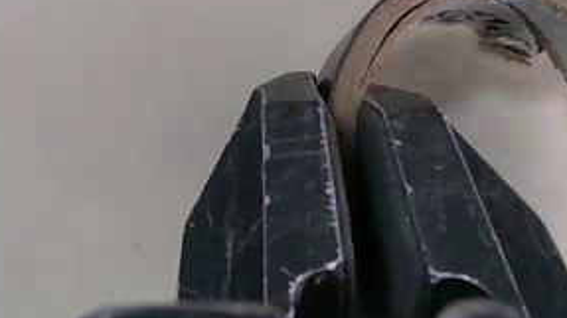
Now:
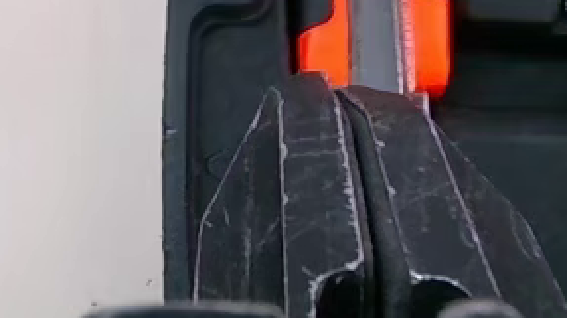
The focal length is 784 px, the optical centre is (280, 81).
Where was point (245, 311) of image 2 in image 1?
on the gripper
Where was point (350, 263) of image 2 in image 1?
on the gripper
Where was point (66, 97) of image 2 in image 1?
out of view
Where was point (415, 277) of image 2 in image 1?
on the gripper
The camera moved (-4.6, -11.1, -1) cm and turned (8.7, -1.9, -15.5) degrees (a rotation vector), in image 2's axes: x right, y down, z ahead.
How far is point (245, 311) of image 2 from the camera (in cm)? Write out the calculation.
In image 1: it moves with the camera, so can't triangulate
Depth by eye ≈ 6.2 cm
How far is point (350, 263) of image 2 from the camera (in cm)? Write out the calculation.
In image 1: it moves with the camera, so can't triangulate
Depth by eye ≈ 6.7 cm
